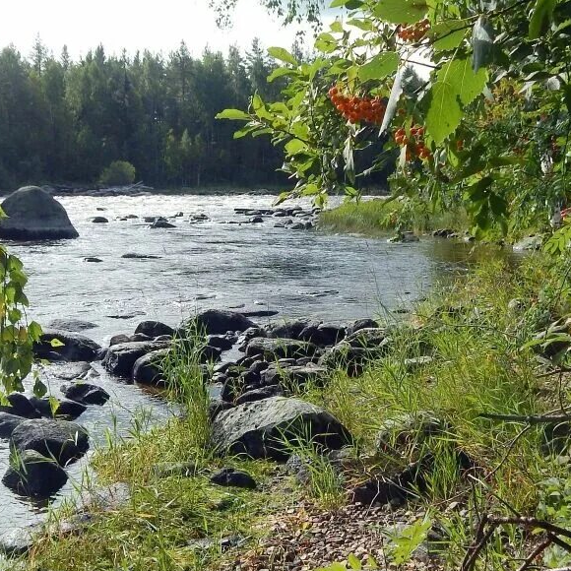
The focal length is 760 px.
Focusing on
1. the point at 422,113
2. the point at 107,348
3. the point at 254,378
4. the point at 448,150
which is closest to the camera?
the point at 422,113

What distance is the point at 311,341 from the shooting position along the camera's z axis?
9.37 metres

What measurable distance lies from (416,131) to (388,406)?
382cm

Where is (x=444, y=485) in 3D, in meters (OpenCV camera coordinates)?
(0.79, 1.00, 3.76)

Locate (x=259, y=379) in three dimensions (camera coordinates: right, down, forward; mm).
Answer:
(-262, 943, 7566)

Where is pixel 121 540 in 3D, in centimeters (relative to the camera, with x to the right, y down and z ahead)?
(-89, 139, 403)

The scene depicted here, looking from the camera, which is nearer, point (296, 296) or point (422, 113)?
point (422, 113)

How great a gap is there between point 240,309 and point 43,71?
58149 millimetres

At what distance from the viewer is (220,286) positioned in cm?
1389

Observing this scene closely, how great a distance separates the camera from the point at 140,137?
66050mm

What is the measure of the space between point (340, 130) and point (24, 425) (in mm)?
5179

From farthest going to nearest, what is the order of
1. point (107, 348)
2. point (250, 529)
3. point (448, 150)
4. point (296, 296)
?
point (296, 296)
point (107, 348)
point (250, 529)
point (448, 150)

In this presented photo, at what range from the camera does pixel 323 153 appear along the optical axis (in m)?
1.93

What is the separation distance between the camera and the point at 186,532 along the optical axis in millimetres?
4149

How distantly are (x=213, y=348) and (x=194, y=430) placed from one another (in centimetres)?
355

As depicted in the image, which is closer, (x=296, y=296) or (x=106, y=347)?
(x=106, y=347)

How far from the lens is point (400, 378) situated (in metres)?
5.37

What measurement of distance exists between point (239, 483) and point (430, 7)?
422 cm

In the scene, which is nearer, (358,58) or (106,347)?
(358,58)

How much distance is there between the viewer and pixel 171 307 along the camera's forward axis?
1203 cm

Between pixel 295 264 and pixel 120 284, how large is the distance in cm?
406

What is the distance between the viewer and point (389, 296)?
11.8m

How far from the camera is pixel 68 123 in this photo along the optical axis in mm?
60451
